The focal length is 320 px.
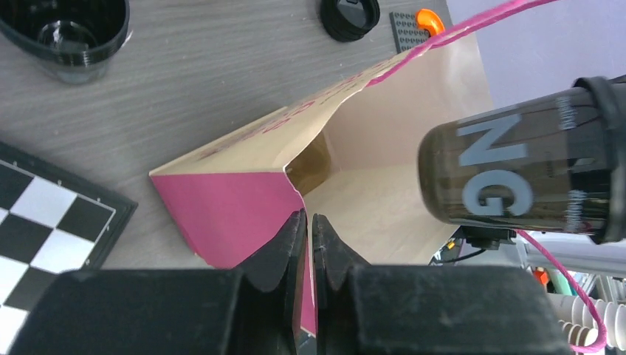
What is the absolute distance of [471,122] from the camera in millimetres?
185

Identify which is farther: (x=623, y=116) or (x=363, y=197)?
(x=363, y=197)

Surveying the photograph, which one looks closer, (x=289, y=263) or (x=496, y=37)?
(x=289, y=263)

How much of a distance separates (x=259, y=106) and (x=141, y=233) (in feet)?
0.710

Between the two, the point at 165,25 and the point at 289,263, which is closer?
the point at 289,263

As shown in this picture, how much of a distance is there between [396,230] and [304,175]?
193 millimetres

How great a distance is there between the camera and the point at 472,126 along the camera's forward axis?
18.2cm

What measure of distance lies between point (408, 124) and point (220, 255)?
231 millimetres

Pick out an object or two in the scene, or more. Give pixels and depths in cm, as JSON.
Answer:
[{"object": "grey studded plate", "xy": [407, 19], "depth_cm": 62.4}]

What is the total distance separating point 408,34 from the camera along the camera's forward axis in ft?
2.038

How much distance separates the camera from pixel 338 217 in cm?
34.9

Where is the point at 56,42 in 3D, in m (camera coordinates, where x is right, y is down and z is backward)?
(-0.243, -0.129, -0.298)

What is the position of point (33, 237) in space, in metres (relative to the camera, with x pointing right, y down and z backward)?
(-0.251, 0.052, -0.283)

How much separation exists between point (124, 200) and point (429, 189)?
11.66 inches

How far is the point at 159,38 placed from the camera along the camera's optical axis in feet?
1.232

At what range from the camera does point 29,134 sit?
0.995 ft

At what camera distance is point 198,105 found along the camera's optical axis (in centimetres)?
39.5

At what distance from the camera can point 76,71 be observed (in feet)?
0.894
